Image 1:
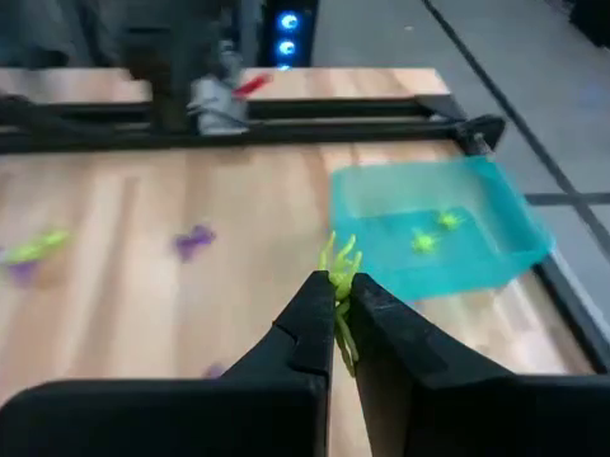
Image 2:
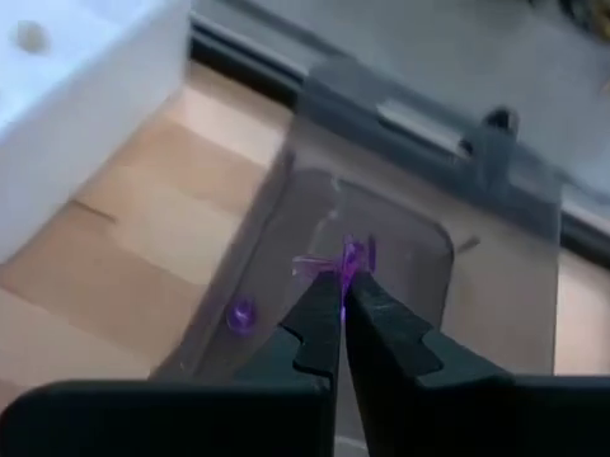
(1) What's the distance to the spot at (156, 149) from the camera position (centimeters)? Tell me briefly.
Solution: Maybe 25.0 cm.
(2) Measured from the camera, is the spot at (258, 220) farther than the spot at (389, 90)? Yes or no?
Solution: yes
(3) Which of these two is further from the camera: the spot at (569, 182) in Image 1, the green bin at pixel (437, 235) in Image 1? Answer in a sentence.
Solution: The spot at (569, 182) in Image 1 is more distant.
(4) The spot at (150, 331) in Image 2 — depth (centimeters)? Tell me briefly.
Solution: 20.6 cm or so.
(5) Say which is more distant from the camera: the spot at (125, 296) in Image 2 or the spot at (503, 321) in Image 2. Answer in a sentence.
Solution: That would be the spot at (503, 321) in Image 2.
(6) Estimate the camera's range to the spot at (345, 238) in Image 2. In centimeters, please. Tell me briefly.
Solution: Roughly 25.0 cm from the viewpoint.
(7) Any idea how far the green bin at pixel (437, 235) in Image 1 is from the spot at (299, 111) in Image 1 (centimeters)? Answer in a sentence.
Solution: My estimate is 24.6 cm.
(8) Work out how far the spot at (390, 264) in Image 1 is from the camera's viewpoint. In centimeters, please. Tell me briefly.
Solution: Around 41.0 cm.
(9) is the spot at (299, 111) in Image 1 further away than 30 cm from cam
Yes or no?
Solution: yes
